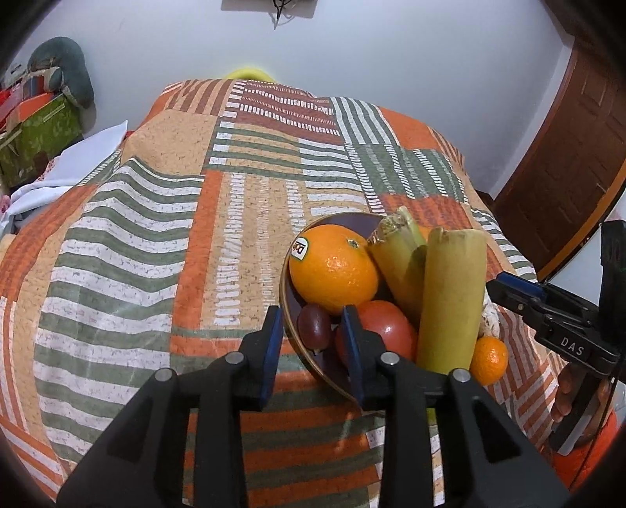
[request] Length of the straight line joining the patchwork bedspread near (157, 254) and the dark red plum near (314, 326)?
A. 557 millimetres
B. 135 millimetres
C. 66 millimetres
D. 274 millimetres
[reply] B. 135 millimetres
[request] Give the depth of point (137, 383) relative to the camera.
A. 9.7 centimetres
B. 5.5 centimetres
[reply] A. 9.7 centimetres
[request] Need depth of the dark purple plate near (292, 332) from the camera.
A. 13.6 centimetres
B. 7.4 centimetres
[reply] A. 13.6 centimetres
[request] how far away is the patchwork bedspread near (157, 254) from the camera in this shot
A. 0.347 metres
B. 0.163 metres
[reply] B. 0.163 metres
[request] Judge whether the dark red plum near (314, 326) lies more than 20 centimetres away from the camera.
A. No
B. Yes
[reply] A. No
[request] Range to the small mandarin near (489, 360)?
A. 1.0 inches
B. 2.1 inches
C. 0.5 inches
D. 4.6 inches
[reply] D. 4.6 inches
